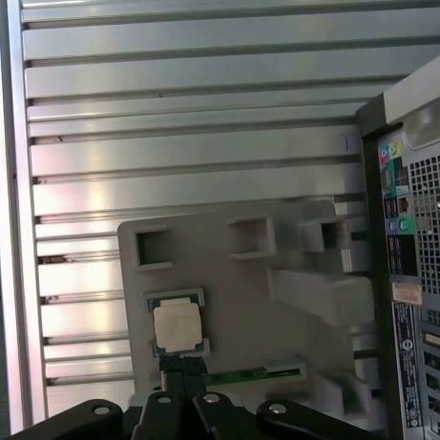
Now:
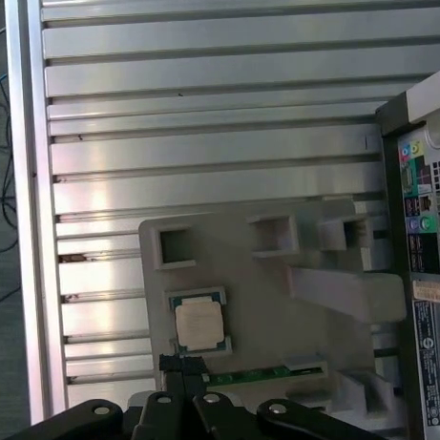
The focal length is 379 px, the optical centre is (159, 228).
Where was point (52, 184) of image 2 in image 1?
[32, 186]
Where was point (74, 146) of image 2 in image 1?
[56, 147]
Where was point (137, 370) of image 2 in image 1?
[116, 372]
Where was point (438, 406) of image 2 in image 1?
[417, 407]
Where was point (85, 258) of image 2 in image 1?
[65, 259]
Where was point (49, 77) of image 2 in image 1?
[29, 79]
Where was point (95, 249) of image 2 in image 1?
[76, 250]
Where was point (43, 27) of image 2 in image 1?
[23, 28]
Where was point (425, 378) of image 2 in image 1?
[404, 380]
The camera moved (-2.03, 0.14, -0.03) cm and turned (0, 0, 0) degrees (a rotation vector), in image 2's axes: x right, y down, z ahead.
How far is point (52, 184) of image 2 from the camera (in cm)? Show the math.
In image 1: (32, 186)
Lens distortion: small
Corrected for the turn = (32, 186) rotated by (0, 0, 0) degrees = (32, 186)
Shift in x = 32 - 52 = -20 px
Pixels from centre = 32 - 159 = -127 px
Depth = (focal length * move right - pixels from centre * move ahead) / shift = (379 * (-2.03) - (-127) * (-0.03)) / (-20) = (-769.37 - 3.81) / (-20) = -773.18 / (-20) = 38.7 cm
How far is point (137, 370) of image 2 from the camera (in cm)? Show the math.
In image 1: (116, 372)
Lens distortion: small
Corrected for the turn = (116, 372) rotated by (0, 0, 0) degrees = (116, 372)
Shift in x = 116 - 137 = -21 px
Pixels from centre = 116 - 159 = -43 px
Depth = (focal length * move right - pixels from centre * move ahead) / shift = (379 * (-2.03) - (-43) * (-0.03)) / (-21) = (-769.37 - 1.29) / (-21) = -770.66 / (-21) = 36.7 cm
